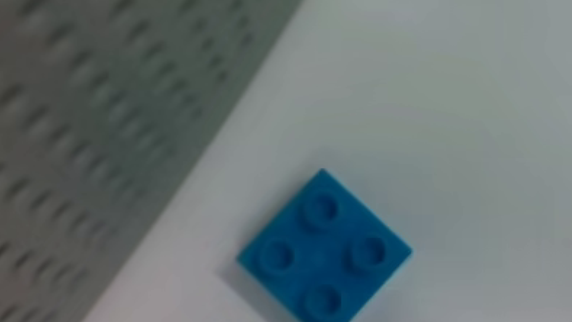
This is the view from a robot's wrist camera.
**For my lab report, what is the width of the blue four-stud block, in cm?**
3.1 cm

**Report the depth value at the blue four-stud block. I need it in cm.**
21.6 cm

